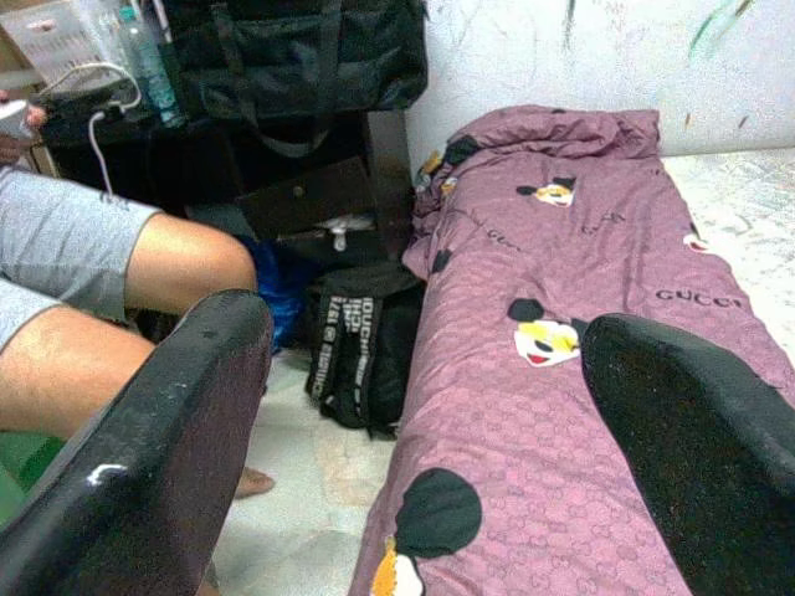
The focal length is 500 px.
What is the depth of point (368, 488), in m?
0.996
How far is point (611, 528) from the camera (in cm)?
42.5
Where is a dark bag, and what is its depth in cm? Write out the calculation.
Location: (365, 309)
Edge pixels: (343, 424), (372, 266)
Apparent size = √((372 − 343)² + (424 − 266)²) = 161 px
True size ≈ 35.9 cm
Distance = focal length × true size / apparent size = 500 × 35.9 / 161 = 111.5 cm
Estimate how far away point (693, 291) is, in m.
0.695
